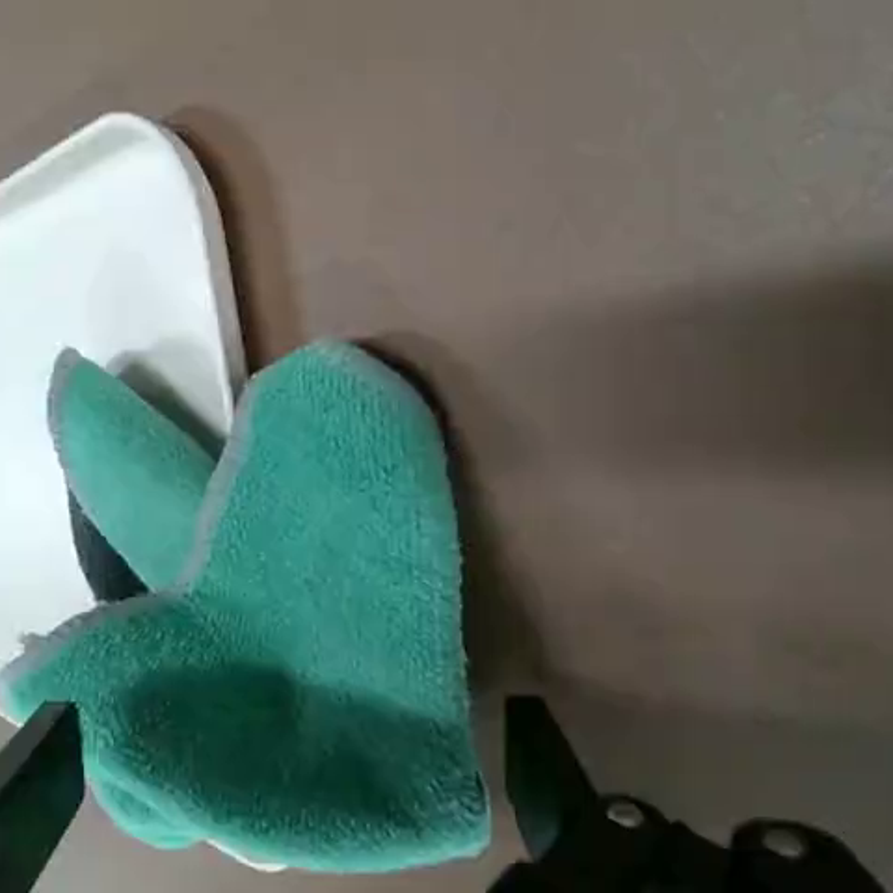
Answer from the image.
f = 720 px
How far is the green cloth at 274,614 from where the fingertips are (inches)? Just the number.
0.8

